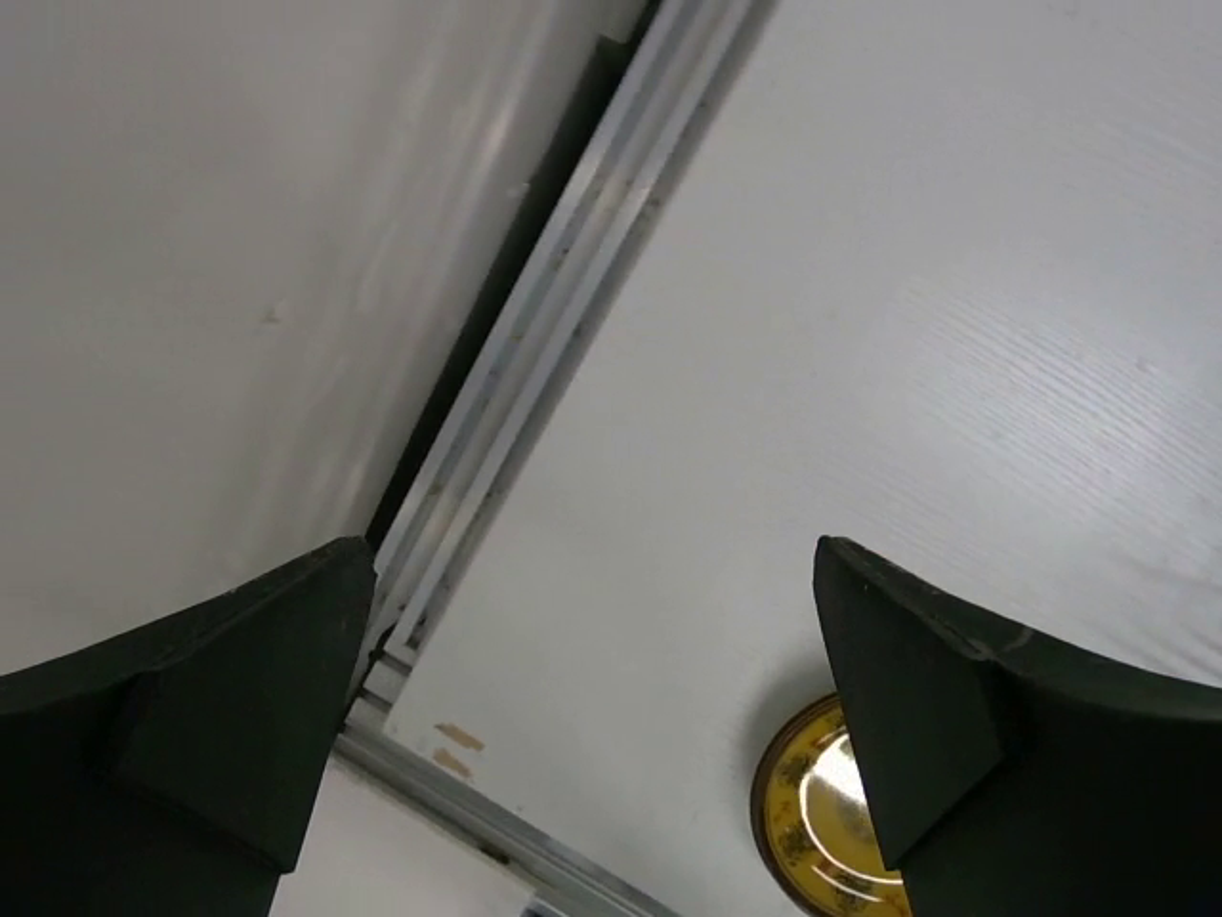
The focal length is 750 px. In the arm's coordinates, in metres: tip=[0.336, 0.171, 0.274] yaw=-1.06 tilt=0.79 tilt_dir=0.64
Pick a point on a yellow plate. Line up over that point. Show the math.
Yellow plate: pixel (812, 826)
Where the gripper would land: (667, 447)
Error right in the picture ≈ 0.081 m
Error up in the picture ≈ -0.208 m
Picture right, in the arm's axes = (cos(yaw), sin(yaw)) = (cos(-1.06), sin(-1.06)) = (0.489, -0.872)
Picture up, in the arm's axes = (-sin(yaw), cos(yaw)) = (0.872, 0.489)
Move = error right × picture right + error up × picture up = 0.081 × (0.489, -0.872) + (-0.208) × (0.872, 0.489) = (-0.142, -0.172) m
New position = tip + move = (0.336, 0.171) + (-0.142, -0.172) = (0.194, -0.001) m
Distance to move = √((-0.142)² + (-0.172)²) = 0.223 m
Lined up already (within 0.02 m)? 0.223 ≥ 0.02, so no
